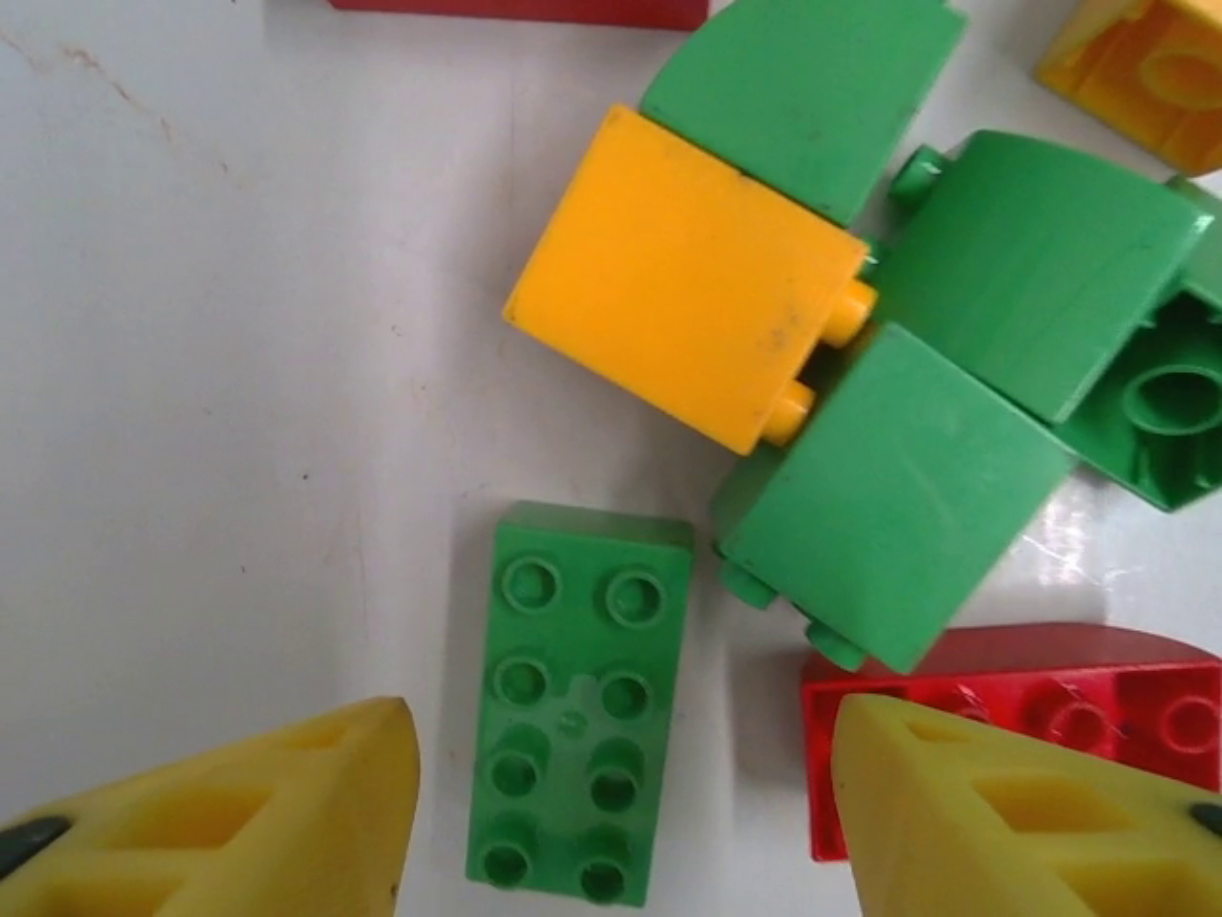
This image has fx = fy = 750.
[request] Width of the green brick at (898, 507) please. Answer in cm. Roughly is fine. Leave out the unit.
[reply] 4
[request] Guess how far the green brick at (898, 507) is from the lens. Answer in cm. Roughly is fine. Leave out the unit.
[reply] 10
[request] Kindly provide the distance between the green brick at (898, 507) and the yellow brick at (1146, 77). Answer in cm. Roughly is fine. Leave out the unit.
[reply] 7
